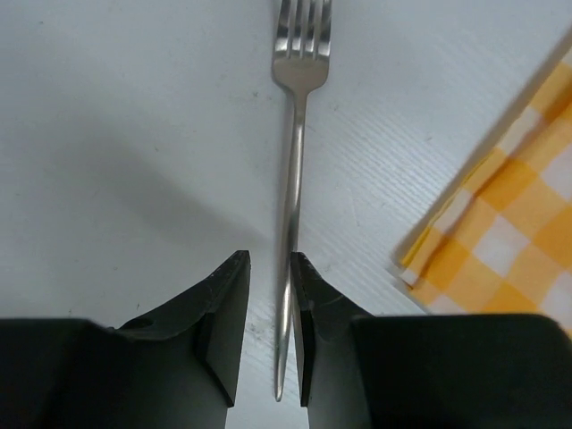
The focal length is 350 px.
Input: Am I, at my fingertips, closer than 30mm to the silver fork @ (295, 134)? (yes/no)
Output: no
